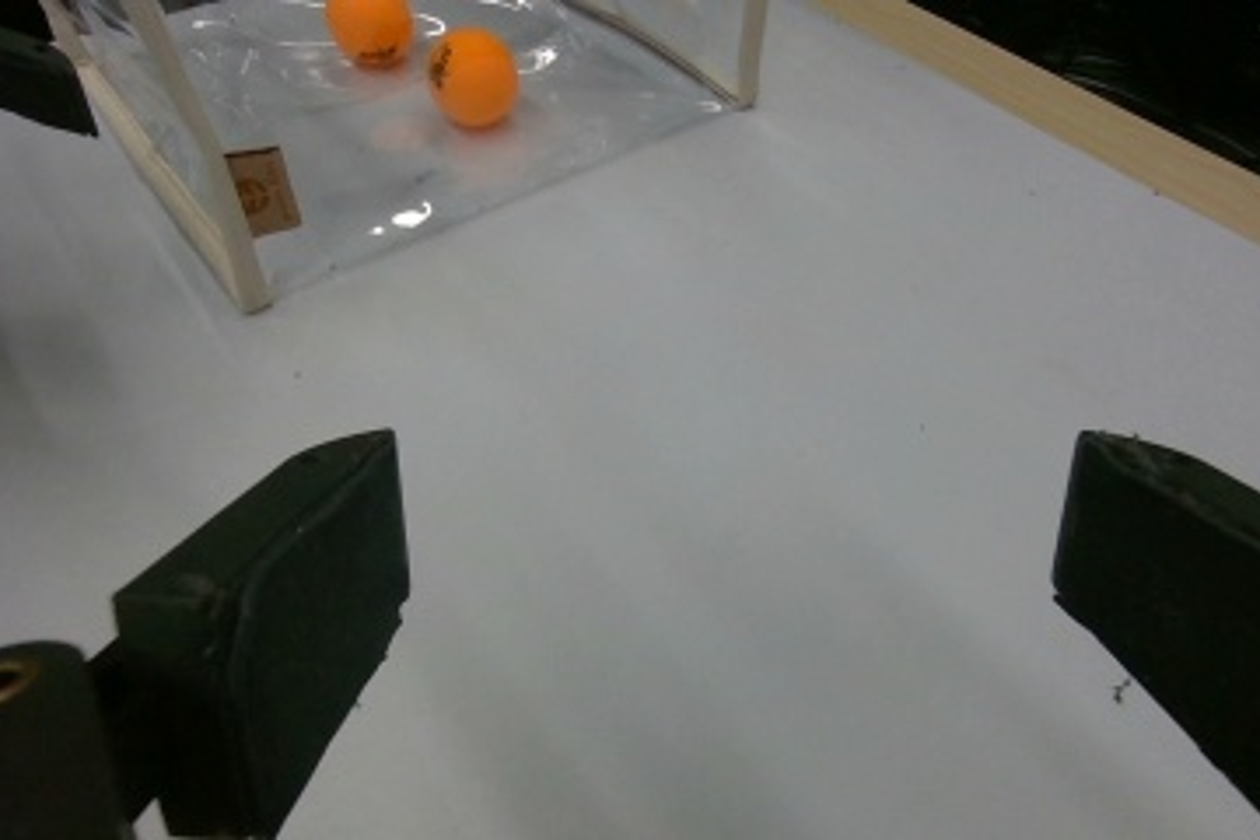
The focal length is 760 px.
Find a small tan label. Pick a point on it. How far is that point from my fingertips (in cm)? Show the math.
Where the fingertips would meet: at (727, 463), depth ≈ 11.2 cm
Small tan label: at (257, 169), depth ≈ 24.3 cm
Ahead = object depth - fingertip depth = 24.3 - 11.2 = 13.1 cm
Right of the fingertips ≈ -14.1 cm
Down from the fingertips ≈ -8.7 cm
Total distance = √(ahead² + right² + down²) = √(13.1² + (-14.1)² + (-8.7)²) = 21.1 cm
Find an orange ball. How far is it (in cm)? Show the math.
Pixel: (470, 61)
Edge pixels: (428, 78), (516, 78)
Apparent size = 516 - 428 = 88 px
Real size ≈ 3.8 cm
Distance = focal length × real size / apparent size = 760 × 3.8 / 88 = 32.8 cm
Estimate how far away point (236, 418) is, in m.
0.245
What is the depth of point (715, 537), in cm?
22.7
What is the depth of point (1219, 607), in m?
0.072
